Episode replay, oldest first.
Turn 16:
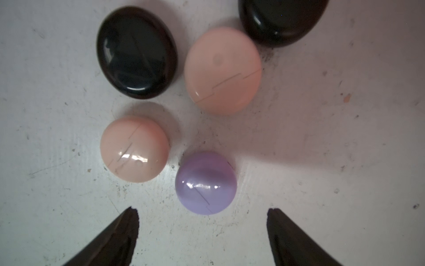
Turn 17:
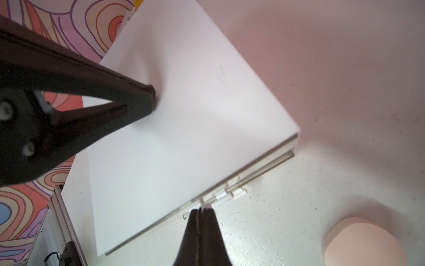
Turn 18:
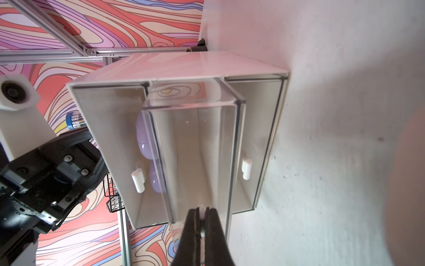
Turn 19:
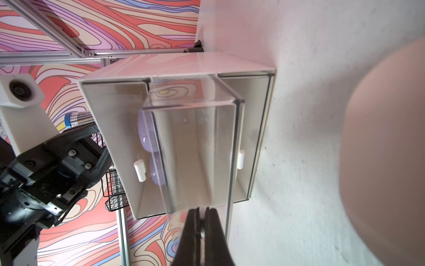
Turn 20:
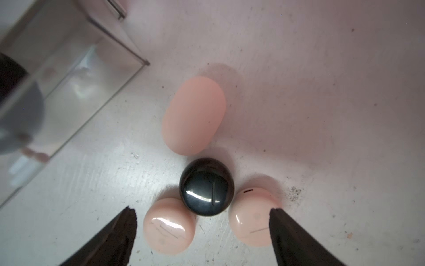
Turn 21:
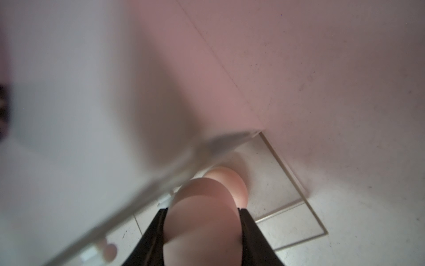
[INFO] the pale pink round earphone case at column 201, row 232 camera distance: 74mm
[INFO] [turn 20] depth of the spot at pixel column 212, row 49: 126mm
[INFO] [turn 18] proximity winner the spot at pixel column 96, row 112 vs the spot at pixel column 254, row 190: The spot at pixel column 96, row 112
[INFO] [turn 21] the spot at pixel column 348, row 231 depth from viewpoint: 122mm
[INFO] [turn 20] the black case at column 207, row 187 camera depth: 129mm
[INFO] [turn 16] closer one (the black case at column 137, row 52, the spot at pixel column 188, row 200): The black case at column 137, row 52
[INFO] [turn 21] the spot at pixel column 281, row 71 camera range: 140mm
